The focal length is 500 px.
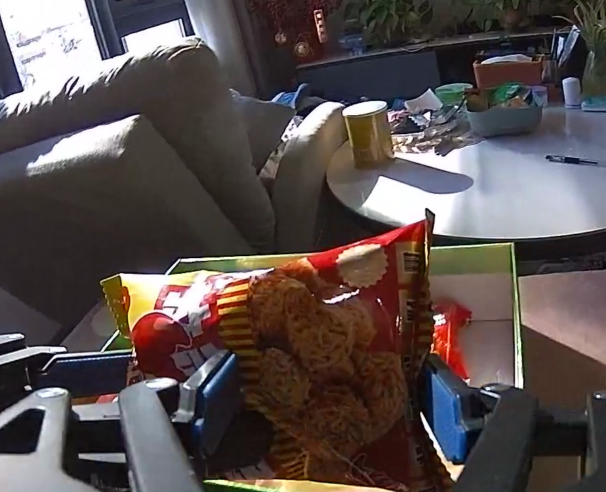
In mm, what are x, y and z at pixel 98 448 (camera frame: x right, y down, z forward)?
(-39, 38, 85)

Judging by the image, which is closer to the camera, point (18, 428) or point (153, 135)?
point (18, 428)

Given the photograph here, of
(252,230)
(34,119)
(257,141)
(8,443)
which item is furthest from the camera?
(257,141)

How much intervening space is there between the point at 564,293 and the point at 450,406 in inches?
12.44

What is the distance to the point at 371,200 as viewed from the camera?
0.84 m

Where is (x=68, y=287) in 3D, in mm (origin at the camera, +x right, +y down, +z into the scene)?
(-400, 70, 791)

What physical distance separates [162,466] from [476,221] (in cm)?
68.6

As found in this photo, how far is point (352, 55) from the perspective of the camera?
229.3 cm

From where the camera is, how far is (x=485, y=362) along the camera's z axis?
0.33 m

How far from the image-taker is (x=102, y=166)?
524 mm

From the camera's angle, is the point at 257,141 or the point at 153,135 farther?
the point at 257,141

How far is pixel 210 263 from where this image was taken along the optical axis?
1.369 feet

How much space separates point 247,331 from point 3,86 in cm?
153.8

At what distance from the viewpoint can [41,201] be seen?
583 millimetres

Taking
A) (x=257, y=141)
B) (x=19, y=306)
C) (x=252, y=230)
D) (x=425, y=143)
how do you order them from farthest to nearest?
(x=19, y=306)
(x=425, y=143)
(x=257, y=141)
(x=252, y=230)

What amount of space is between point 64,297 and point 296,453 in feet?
2.74

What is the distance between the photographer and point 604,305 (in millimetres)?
335

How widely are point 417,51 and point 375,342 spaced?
227.1 centimetres

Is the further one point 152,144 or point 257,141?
point 257,141

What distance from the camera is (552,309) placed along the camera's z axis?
0.35 m

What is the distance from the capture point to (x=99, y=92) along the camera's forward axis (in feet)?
1.95

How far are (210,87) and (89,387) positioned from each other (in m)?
0.52

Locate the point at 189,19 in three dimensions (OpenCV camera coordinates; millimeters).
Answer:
(-588, -1147, 2345)
